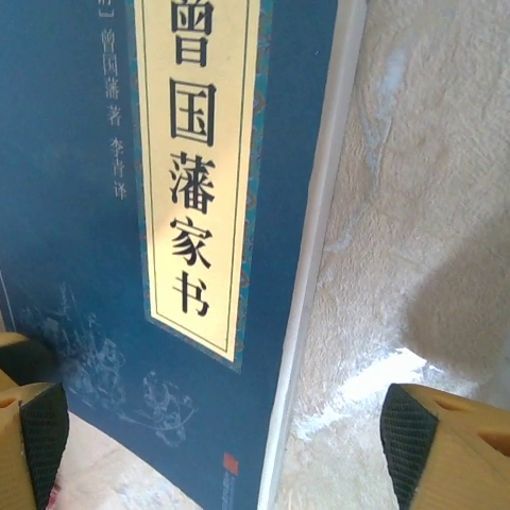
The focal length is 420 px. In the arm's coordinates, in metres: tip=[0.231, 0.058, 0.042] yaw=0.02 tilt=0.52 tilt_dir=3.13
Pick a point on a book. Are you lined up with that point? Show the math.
Book: pixel (149, 143)
Spot straight below the gripper: (279, 344)
Offset right in the picture ≈ -0.039 m
Offset up in the picture ≈ 0.052 m
Picture right, in the arm's axes = (cos(yaw), sin(yaw)) = (cos(0.02), sin(0.02)) = (1.000, 0.020)
Picture up, in the arm's axes = (-sin(yaw), cos(yaw)) = (-0.020, 1.000)
Move = offset right × picture right + offset up × picture up = -0.039 × (1.000, 0.020) + 0.052 × (-0.020, 1.000) = (-0.040, 0.051) m
Target = tip + move = (0.231, 0.058) + (-0.040, 0.051) = (0.191, 0.109) m
Length of the move = √((-0.040)² + 0.051²) = 0.065 m
Lined up (within 0.02 m)? 0.065 ≥ 0.02, so no
